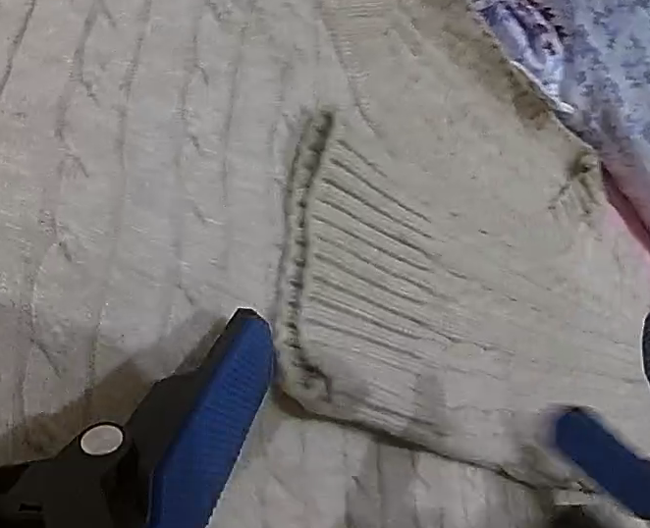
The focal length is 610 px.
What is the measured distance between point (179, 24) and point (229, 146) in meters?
0.03

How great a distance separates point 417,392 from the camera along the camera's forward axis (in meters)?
0.18

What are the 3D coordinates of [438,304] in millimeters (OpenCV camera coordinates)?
(36, 14, 196)

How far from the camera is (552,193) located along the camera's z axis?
0.28 metres

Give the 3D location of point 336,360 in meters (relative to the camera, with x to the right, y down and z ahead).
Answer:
(0.002, 0.025, 0.156)

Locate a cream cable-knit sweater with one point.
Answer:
(1,67)

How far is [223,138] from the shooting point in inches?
5.45

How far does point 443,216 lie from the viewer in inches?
8.13

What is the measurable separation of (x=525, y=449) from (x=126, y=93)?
0.607ft

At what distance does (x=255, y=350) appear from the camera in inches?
4.44

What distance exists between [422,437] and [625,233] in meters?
0.25

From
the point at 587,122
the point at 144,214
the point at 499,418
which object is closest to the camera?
the point at 144,214

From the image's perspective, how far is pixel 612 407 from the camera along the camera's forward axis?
0.29 metres

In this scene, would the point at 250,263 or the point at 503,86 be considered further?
the point at 503,86

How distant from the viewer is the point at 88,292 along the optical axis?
0.11m

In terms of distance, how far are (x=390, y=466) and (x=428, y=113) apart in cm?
12.0

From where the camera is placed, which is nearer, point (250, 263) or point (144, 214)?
point (144, 214)

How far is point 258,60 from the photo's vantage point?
0.491 ft
